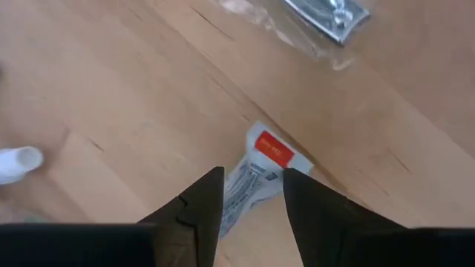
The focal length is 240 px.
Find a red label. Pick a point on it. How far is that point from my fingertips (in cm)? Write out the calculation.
Where the fingertips would meet: at (259, 175), depth ≈ 10.9 cm
Red label: at (272, 148), depth ≈ 11.3 cm
Forward = object depth − fingertip depth = 11.3 − 10.9 = 0.4 cm
Right of the fingertips ≈ 0.6 cm
Down from the fingertips ≈ -1.2 cm
Total distance = √(forward² + right² + down²) = √(0.4² + 0.6² + (-1.2)²) = 1.4 cm
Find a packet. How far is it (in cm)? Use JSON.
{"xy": [253, 182], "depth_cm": 11.1}
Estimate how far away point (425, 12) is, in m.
0.10
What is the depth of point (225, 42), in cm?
11.7
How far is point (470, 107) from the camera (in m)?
0.10
